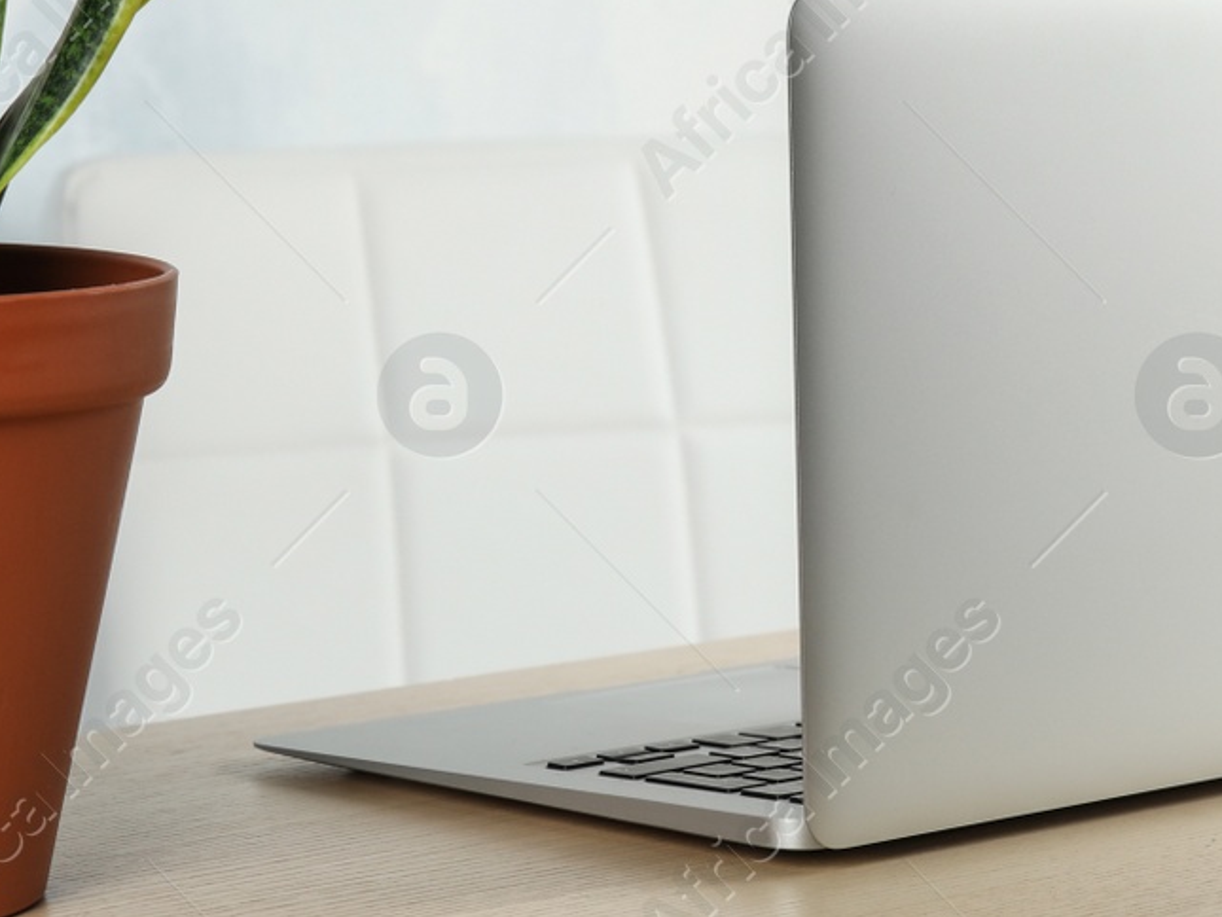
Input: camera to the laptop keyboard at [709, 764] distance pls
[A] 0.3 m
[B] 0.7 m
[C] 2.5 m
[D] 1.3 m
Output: [D] 1.3 m
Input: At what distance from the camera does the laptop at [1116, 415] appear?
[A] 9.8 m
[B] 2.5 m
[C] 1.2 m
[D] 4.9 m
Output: [C] 1.2 m
